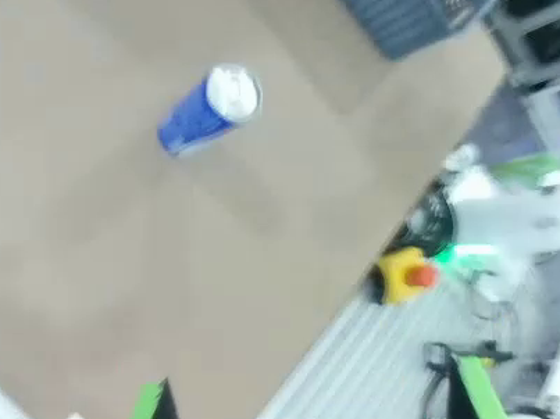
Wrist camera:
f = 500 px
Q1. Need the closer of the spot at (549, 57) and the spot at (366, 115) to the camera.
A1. The spot at (366, 115)

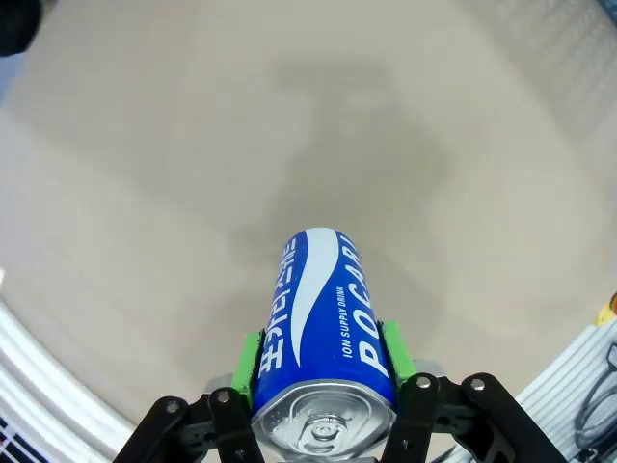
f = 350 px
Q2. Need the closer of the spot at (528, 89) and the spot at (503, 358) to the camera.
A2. The spot at (528, 89)

